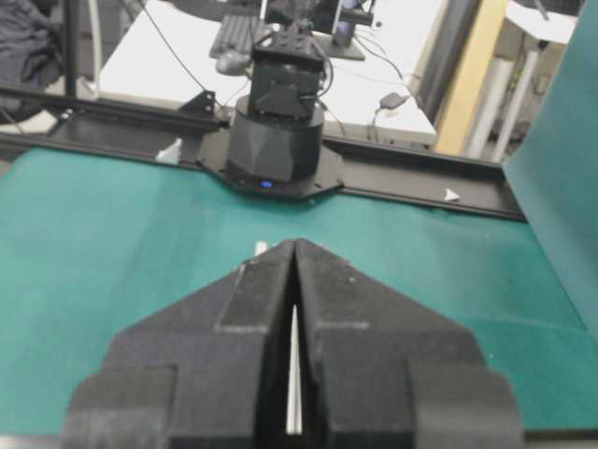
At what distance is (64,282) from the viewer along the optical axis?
578 millimetres

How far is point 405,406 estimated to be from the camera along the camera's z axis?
7.1 centimetres

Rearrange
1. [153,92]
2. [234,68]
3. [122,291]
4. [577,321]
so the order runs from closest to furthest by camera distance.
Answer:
[122,291]
[577,321]
[153,92]
[234,68]

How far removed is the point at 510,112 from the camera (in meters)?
2.562

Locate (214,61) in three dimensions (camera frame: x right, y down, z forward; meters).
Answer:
(-0.173, -0.371, 1.310)

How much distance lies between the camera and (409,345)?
0.081 metres

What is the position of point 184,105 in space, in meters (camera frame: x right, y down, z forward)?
(-0.178, -0.206, 0.977)

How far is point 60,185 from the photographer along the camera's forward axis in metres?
0.725

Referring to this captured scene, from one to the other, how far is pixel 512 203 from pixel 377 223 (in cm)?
26.5

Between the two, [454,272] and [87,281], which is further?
[454,272]

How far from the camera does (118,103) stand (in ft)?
3.107

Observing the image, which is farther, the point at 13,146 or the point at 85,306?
the point at 13,146

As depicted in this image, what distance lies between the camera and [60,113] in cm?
91.4

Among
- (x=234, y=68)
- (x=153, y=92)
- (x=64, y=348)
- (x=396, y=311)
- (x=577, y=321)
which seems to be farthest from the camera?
(x=234, y=68)

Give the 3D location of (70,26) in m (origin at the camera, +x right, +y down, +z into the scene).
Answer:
(-0.364, -0.335, 0.983)

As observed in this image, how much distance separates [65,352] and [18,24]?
1598 millimetres

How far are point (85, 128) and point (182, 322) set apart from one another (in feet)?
2.820

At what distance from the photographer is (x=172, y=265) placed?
2.074 feet

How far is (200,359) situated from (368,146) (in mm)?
924

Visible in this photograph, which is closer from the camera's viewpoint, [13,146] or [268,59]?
[268,59]

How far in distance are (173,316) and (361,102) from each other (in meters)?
1.240

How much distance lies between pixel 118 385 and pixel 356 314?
0.119ft

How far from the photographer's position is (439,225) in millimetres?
818
